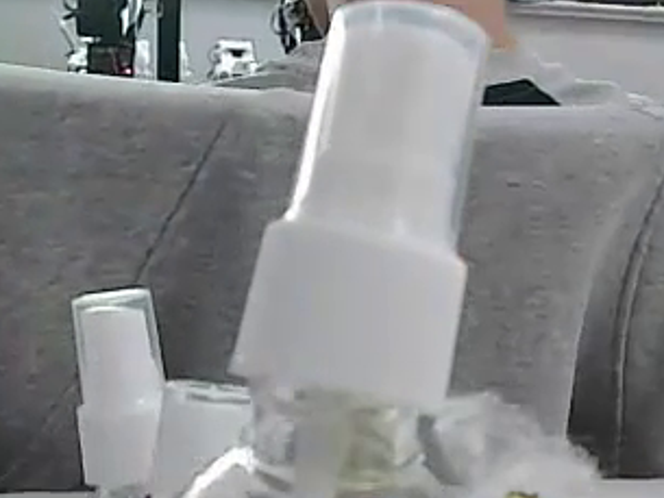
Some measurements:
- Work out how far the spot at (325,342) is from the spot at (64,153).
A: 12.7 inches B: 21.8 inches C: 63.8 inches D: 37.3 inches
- A
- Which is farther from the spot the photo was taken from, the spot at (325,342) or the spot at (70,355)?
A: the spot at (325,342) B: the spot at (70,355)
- B
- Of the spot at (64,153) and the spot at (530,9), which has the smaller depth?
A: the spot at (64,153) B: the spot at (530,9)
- A
